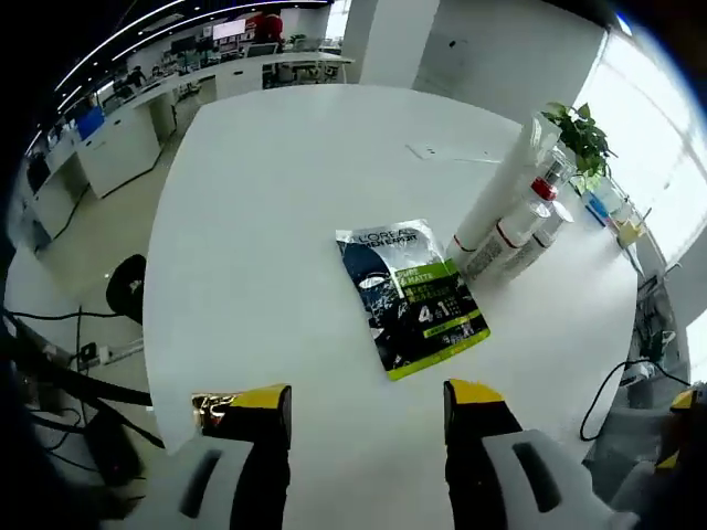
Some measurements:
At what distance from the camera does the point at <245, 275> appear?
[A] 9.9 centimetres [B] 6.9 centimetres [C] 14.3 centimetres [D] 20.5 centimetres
D
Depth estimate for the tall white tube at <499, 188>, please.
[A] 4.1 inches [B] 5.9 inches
B
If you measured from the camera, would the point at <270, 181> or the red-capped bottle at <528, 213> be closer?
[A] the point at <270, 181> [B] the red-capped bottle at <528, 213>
B
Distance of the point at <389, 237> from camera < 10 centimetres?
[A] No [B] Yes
A
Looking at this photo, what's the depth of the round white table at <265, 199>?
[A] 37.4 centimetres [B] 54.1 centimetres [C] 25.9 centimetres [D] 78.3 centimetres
C
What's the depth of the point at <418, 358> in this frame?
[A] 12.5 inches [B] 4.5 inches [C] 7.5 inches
C
